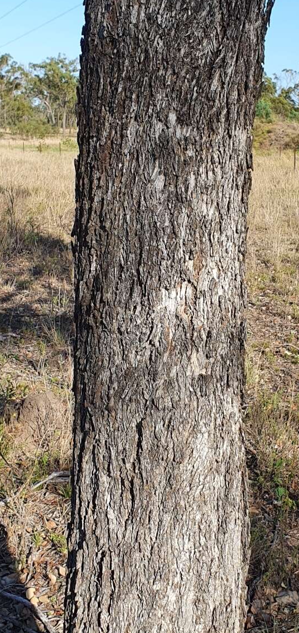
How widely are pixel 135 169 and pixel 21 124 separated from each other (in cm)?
5119

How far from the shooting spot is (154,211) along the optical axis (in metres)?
1.51

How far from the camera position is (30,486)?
3516 mm

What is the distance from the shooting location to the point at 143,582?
64.6 inches

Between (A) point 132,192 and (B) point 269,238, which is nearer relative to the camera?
(A) point 132,192

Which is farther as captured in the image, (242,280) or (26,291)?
(26,291)

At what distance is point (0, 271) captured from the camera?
7.07 metres

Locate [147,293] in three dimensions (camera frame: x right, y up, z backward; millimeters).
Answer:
(-4, 53, -1543)

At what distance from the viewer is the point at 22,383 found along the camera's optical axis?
4.57 m

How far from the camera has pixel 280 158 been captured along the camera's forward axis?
23117mm

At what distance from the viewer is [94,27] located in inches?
59.1

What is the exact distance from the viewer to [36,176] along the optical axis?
1452cm

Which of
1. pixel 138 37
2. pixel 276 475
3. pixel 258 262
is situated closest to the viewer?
pixel 138 37

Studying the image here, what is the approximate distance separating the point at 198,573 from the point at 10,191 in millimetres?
10375

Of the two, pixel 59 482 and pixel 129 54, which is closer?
pixel 129 54

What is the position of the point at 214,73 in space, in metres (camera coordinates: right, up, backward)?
(0.14, 0.53, -1.48)

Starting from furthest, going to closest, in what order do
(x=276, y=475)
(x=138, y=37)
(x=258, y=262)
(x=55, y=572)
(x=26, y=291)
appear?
(x=258, y=262), (x=26, y=291), (x=276, y=475), (x=55, y=572), (x=138, y=37)

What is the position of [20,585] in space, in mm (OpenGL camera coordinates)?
(-521, -1086, -2980)

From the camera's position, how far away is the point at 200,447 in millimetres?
1623

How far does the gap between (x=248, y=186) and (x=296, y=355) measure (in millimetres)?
3673

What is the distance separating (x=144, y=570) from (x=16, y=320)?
14.6ft

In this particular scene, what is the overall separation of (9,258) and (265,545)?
5.28 meters

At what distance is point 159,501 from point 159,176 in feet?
2.38
